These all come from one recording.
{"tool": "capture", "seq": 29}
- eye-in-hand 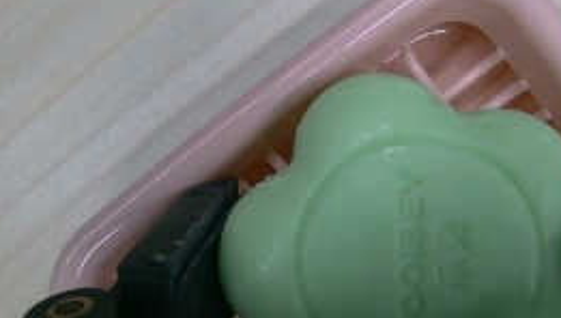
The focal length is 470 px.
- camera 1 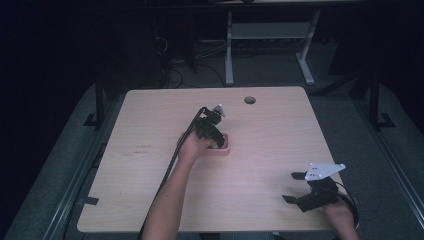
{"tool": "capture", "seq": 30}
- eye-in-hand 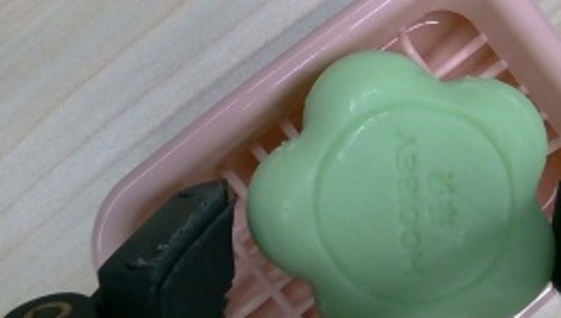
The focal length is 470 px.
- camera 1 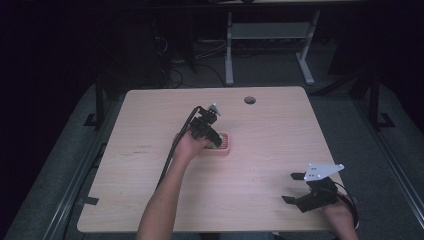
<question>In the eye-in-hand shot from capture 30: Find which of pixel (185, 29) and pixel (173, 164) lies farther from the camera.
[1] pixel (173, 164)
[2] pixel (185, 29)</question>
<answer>2</answer>
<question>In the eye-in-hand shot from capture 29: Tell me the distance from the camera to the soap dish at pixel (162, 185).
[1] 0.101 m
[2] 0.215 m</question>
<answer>1</answer>
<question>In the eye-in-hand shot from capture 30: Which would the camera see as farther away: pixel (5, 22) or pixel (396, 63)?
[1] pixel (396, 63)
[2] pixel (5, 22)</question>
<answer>2</answer>
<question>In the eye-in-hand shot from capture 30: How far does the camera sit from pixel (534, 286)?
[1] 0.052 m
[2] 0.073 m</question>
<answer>2</answer>
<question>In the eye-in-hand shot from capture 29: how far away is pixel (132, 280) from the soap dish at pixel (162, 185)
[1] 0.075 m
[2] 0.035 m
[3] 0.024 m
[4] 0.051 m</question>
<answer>2</answer>
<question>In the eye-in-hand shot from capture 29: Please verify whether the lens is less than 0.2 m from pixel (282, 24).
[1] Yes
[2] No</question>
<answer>1</answer>
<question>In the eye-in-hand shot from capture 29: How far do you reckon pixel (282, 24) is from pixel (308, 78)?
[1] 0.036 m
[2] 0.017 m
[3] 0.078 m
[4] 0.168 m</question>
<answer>1</answer>
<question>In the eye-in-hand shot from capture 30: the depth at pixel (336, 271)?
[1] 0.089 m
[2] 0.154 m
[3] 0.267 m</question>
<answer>1</answer>
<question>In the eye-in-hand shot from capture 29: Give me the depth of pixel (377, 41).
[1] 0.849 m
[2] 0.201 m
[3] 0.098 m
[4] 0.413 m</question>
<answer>3</answer>
